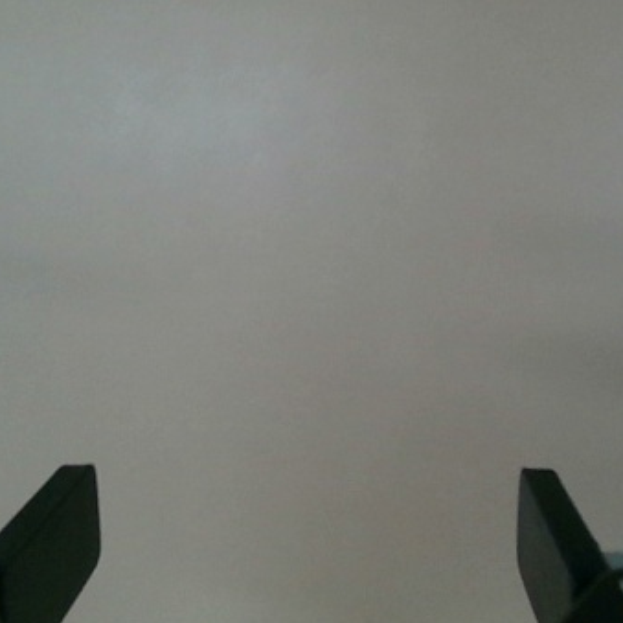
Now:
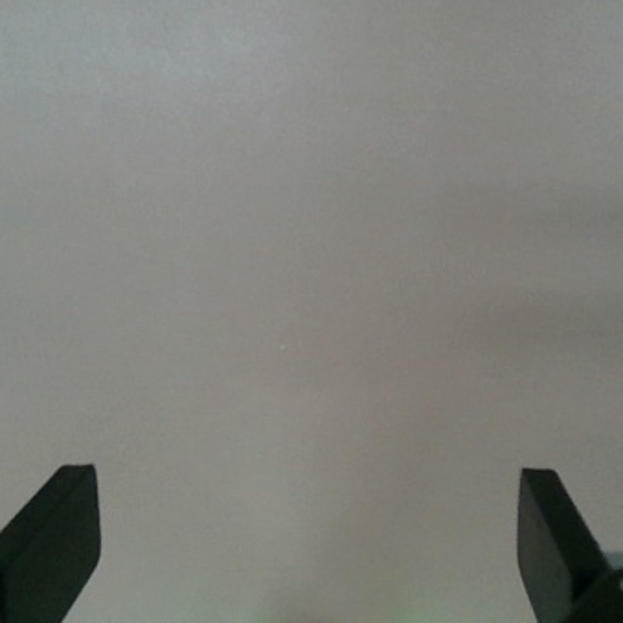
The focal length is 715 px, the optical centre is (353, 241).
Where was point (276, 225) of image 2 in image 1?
[239, 413]
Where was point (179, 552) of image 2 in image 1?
out of view
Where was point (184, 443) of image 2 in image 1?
[120, 616]
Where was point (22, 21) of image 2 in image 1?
[18, 180]
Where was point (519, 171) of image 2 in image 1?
[490, 397]
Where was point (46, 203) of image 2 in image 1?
[17, 357]
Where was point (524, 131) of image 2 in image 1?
[500, 358]
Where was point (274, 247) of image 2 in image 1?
[234, 435]
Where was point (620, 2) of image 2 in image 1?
[611, 244]
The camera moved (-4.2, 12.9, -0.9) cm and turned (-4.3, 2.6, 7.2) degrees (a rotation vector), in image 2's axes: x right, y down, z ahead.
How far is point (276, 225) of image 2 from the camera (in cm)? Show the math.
In image 1: (239, 413)
Lens distortion: small
With the camera's turn undone = (239, 413) rotated by (4.3, -2.6, -7.2) degrees = (227, 373)
Parallax in y = 373 - 225 = 148 px
Pixels from centre = 373 - 241 = 132 px
Depth = (focal length * move down - pixels from centre * move ahead) / parallax = (715 * 12.9 - 132 * (-0.9)) / 148 = (9223.5 - (-118.8)) / 148 = 9342.3 / 148 = 63.1 cm
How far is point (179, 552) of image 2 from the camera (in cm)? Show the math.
In image 1: out of view, so can't triangulate
Depth ~ 69.2 cm
